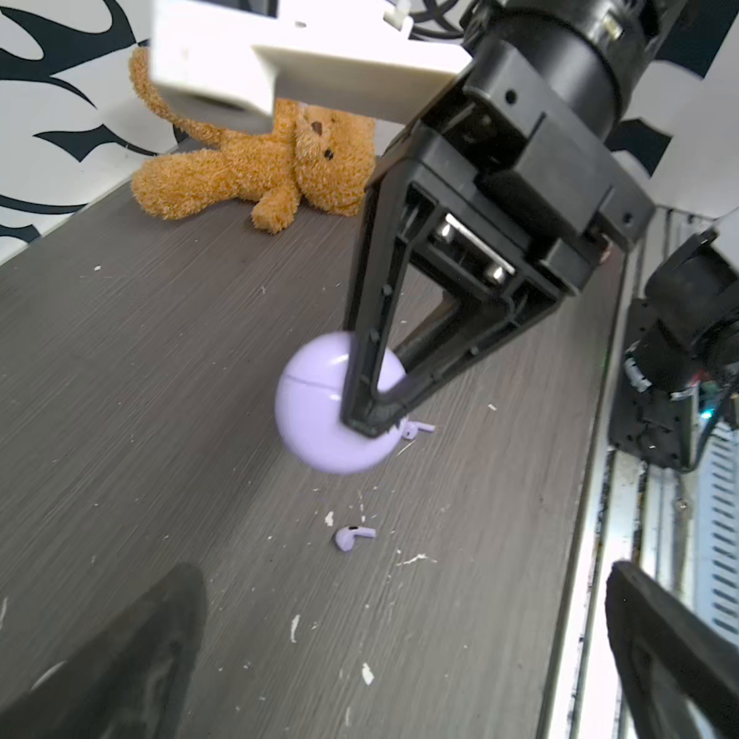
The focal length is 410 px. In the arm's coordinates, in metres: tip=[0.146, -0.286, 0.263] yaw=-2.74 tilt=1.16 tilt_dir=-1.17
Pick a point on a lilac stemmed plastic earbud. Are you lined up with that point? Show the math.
Lilac stemmed plastic earbud: at (350, 532)
Spot straight below the gripper: (391, 677)
Gap right in the image ~ -0.035 m
Gap up in the image ~ 0.087 m
Image right, in the arm's axes = (cos(yaw), sin(yaw)) = (cos(-2.74), sin(-2.74)) = (-0.920, -0.391)
Image up, in the arm's axes = (-sin(yaw), cos(yaw)) = (0.391, -0.920)
Move = gap right * image right + gap up * image up = -0.035 * (-0.920, -0.391) + 0.087 * (0.391, -0.920) = (0.066, -0.066) m
New position = tip + move = (0.146, -0.286) + (0.066, -0.066) = (0.212, -0.352) m
Length of the move = sqrt(0.066**2 + (-0.066)**2) = 0.093 m
Lined up (within 0.02 m)? 0.093 >= 0.02, so no
